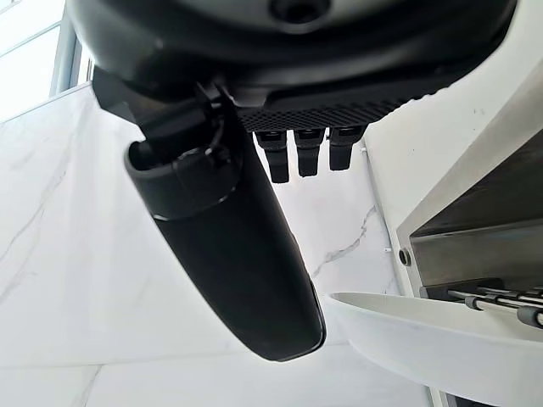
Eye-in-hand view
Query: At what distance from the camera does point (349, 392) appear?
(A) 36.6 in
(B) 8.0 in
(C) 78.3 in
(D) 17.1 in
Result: (D) 17.1 in
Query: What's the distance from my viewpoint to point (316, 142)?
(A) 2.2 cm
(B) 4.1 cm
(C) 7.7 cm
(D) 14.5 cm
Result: (D) 14.5 cm
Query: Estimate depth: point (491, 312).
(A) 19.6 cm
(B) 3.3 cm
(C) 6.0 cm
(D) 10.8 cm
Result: (A) 19.6 cm
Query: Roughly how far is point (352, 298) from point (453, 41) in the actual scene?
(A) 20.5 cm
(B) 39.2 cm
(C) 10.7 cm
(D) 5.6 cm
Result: (A) 20.5 cm
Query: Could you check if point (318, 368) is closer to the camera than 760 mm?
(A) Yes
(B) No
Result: (A) Yes
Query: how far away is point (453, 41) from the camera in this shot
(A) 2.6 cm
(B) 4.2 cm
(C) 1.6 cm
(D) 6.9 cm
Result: (B) 4.2 cm
